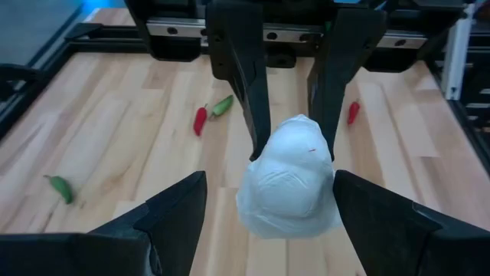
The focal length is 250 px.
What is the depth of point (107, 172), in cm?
35.0
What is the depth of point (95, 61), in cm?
50.0
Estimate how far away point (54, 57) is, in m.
0.484
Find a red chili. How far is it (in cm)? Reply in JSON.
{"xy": [201, 114], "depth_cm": 39.4}
